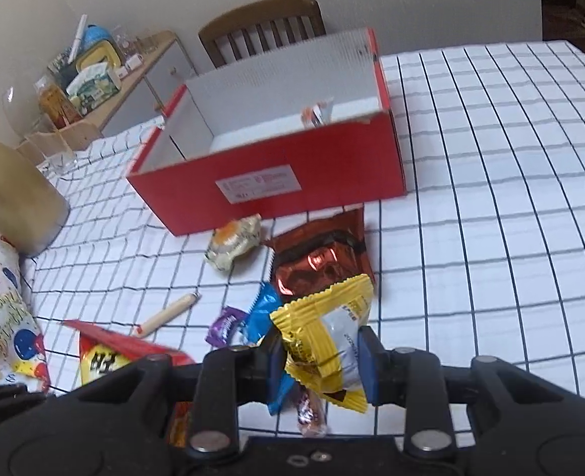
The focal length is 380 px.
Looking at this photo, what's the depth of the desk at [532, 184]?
31.2cm.

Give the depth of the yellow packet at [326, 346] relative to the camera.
12.7cm.

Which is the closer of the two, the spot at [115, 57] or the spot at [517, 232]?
The spot at [517, 232].

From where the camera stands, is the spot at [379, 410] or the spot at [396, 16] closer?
The spot at [379, 410].

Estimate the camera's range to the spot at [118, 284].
43.3cm.

